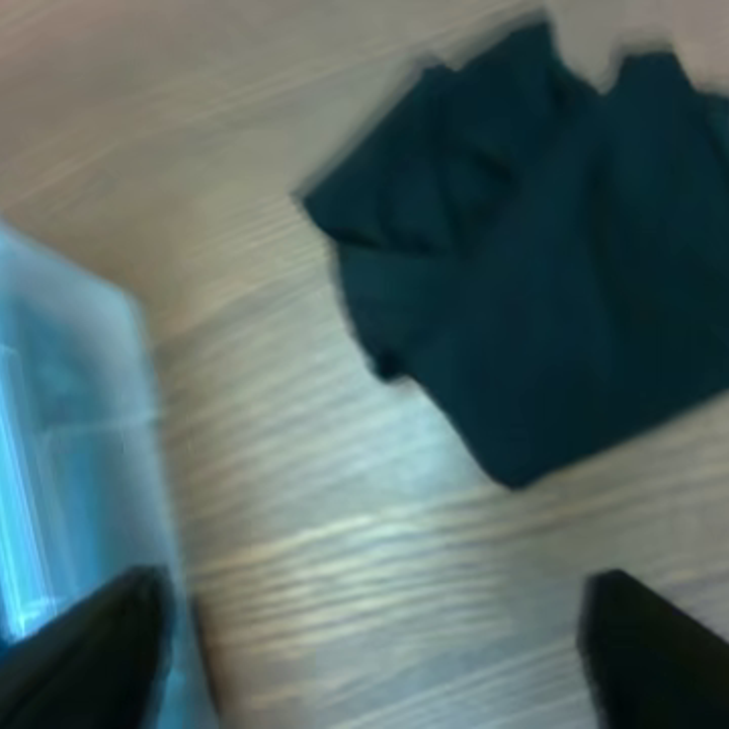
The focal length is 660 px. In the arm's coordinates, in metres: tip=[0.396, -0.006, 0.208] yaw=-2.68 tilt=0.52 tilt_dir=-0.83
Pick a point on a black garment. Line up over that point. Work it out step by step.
Black garment: at (598, 262)
Going straight down, the gripper lands at: (448, 470)
Gap right in the image ≈ 0.067 m
Gap up in the image ≈ 0.095 m
Image right, in the arm's axes = (cos(yaw), sin(yaw)) = (cos(-2.68), sin(-2.68)) = (-0.895, -0.445)
Image up, in the arm's axes = (-sin(yaw), cos(yaw)) = (0.445, -0.895)
Move = gap right · image right + gap up · image up = 0.067 · (-0.895, -0.445) + 0.095 · (0.445, -0.895) = (-0.018, -0.115) m
Goal = tip + move = (0.396, -0.006) + (-0.018, -0.115) = (0.378, -0.121) m
Length of the move = √((-0.018)² + (-0.115)²) = 0.116 m
Lined up already (within 0.02 m)? 0.116 ≥ 0.02, so no
